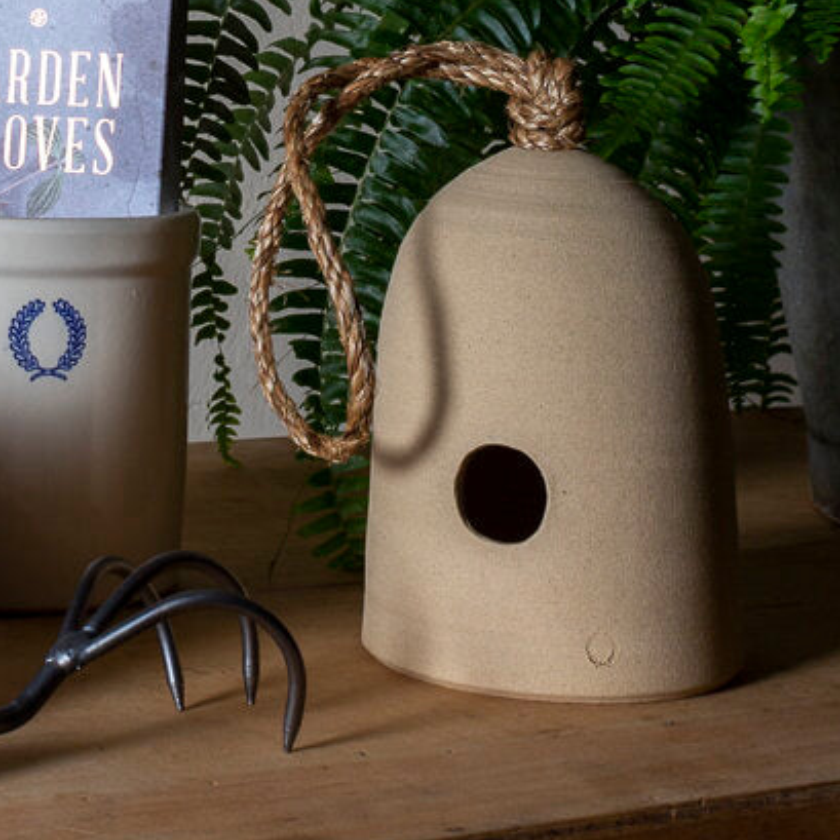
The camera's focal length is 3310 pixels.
**What's the depth of the ceramic birdhouse at pixel (526, 411) in this frame?**
Somewhere near 111.9 cm.

**What's the depth of the braided rope handle at pixel (296, 181) in this frame?**
Somewhere near 119.3 cm.

**What's the depth of the metal rake tine at pixel (216, 604) in this frame?**
Somewhere near 110.4 cm.

**What's the depth of the surface at (660, 586) in this frame?**
Somewhere near 111.7 cm.

**What's the depth of the surface at (411, 547) in this frame?**
Somewhere near 114.6 cm.

**What's the depth of the surface at (571, 454) in this frame?**
Somewhere near 111.0 cm.

**The surface at (459, 280) — depth?**
Somewhere near 113.7 cm.

